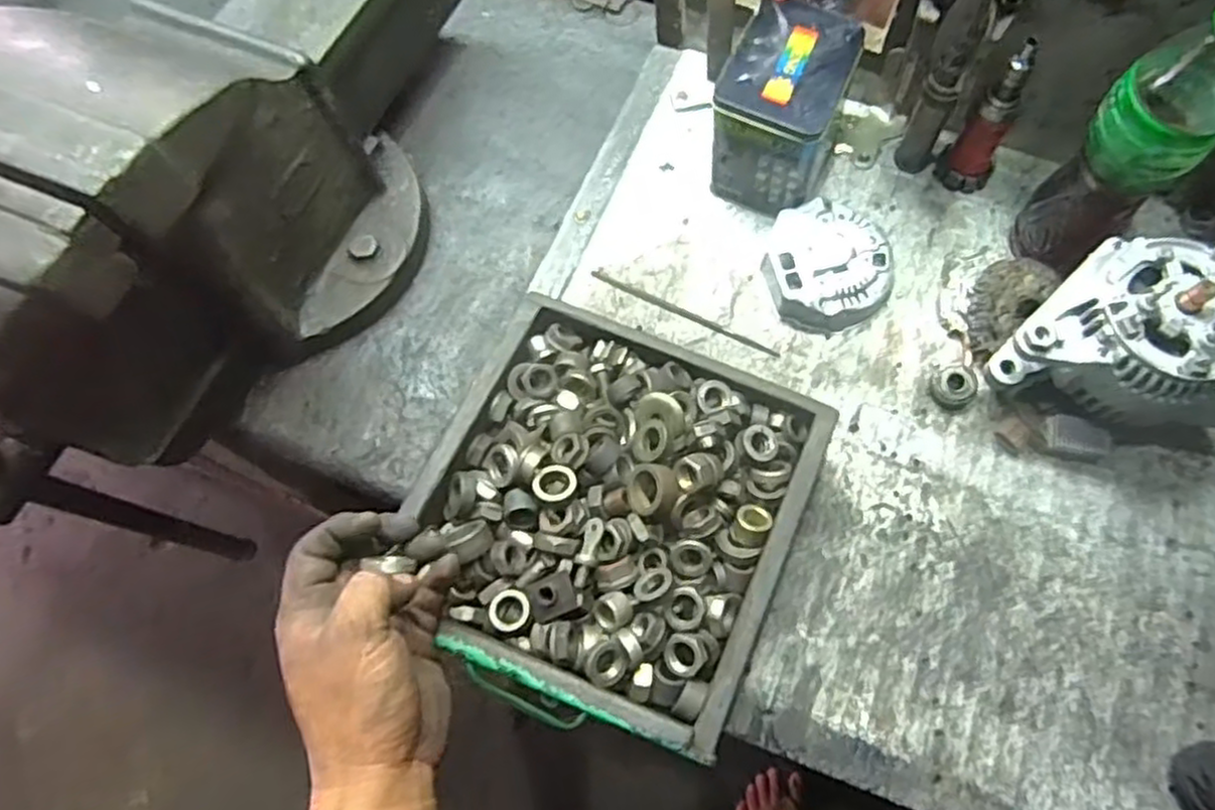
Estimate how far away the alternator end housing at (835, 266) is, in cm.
66.5
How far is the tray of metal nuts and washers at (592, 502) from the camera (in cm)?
51.0
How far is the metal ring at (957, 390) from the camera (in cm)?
63.4
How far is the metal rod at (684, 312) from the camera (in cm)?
66.6
